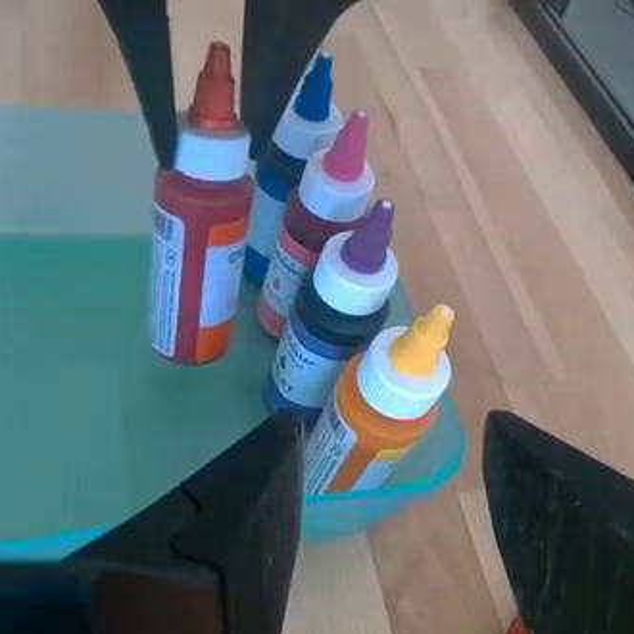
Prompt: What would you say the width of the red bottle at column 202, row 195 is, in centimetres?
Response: Best guess: 3.3 centimetres.

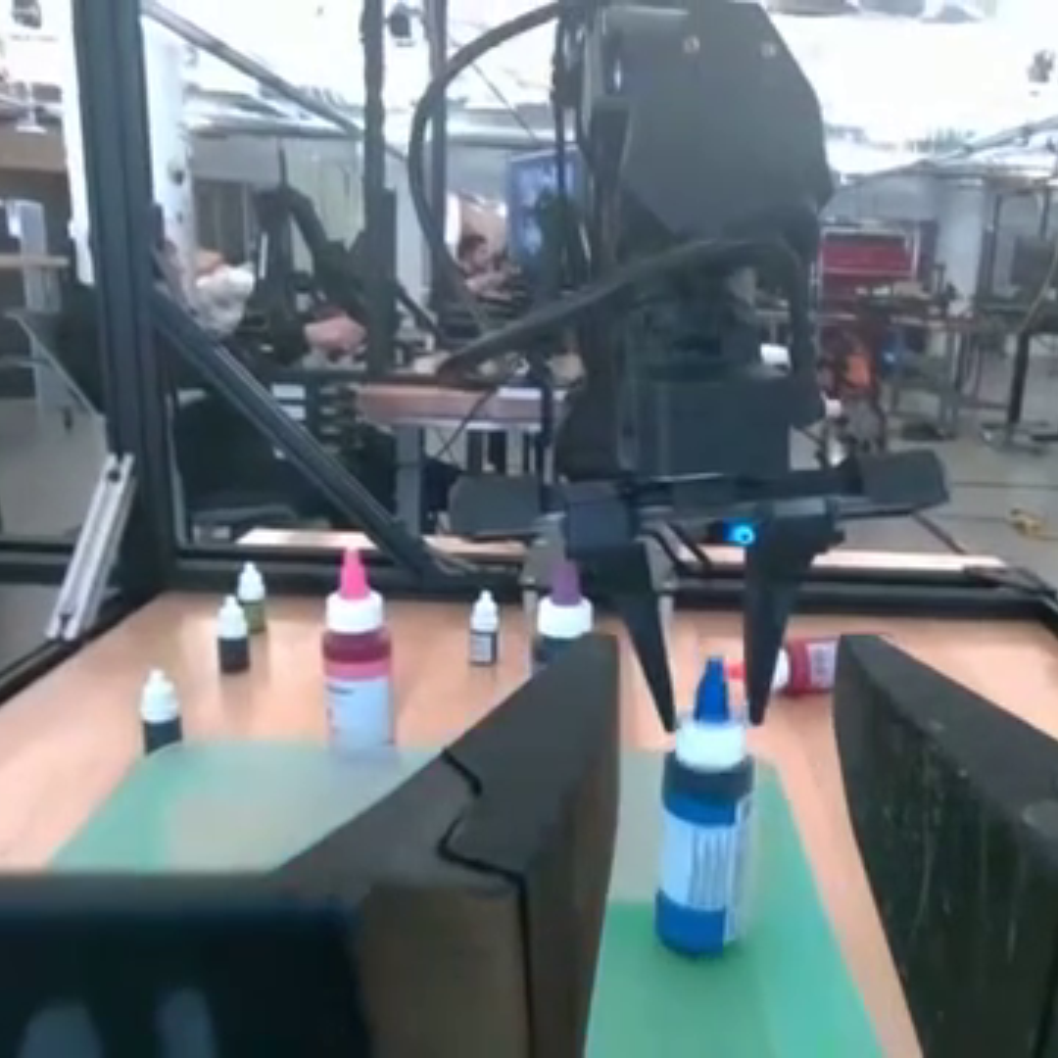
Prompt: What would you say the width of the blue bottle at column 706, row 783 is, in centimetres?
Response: Best guess: 3.3 centimetres.

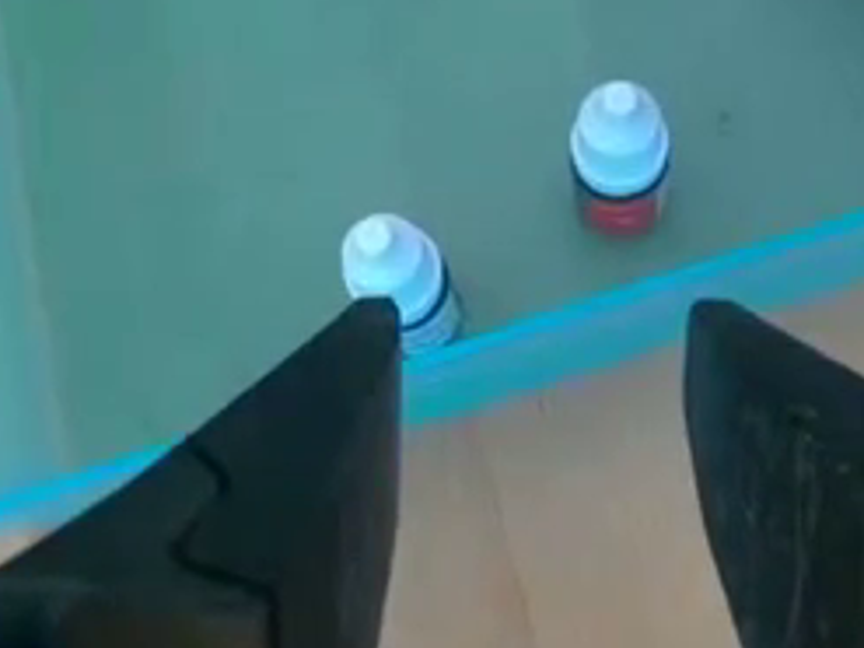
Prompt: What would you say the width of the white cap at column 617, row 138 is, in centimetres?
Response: Best guess: 1.7 centimetres.

